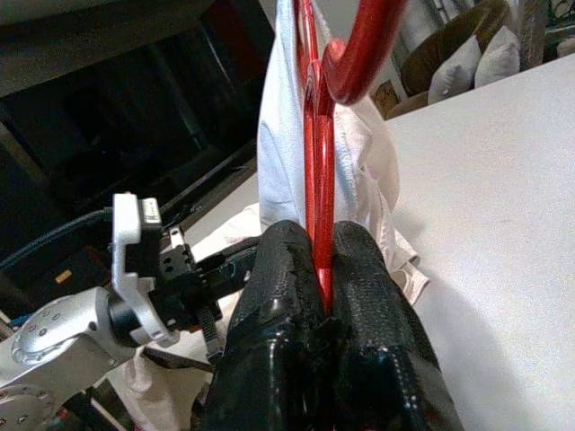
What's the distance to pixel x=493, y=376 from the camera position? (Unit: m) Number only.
0.216
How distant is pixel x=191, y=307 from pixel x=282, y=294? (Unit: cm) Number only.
21.8
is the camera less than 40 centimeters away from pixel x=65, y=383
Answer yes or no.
Yes.
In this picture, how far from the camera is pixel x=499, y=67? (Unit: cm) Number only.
123.5
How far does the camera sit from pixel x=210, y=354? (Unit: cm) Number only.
25.0
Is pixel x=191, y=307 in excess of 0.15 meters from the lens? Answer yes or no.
Yes.
